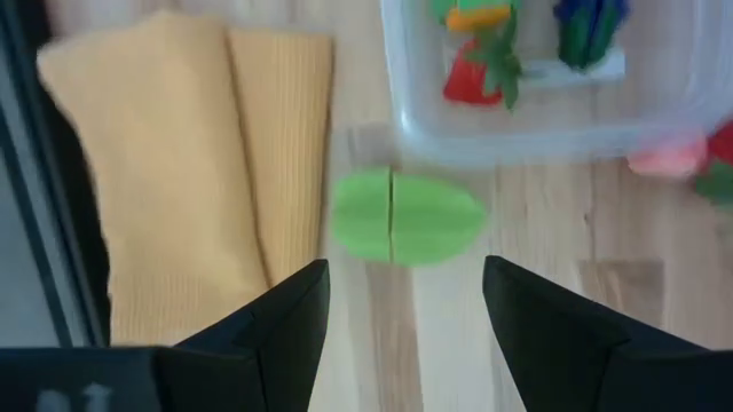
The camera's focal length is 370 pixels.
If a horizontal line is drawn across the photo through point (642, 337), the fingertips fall above it.
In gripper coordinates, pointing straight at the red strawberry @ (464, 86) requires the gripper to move up.
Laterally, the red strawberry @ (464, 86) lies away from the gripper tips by 3.1 cm to the right.
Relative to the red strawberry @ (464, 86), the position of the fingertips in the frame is lower.
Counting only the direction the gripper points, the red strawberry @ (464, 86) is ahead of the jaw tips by 7.6 cm.
